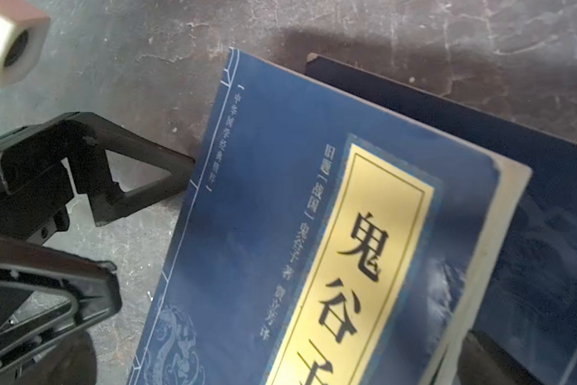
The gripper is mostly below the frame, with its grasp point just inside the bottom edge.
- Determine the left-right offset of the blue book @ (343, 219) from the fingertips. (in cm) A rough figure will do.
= 2 to the right
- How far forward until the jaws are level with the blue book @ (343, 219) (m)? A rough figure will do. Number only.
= 0.04
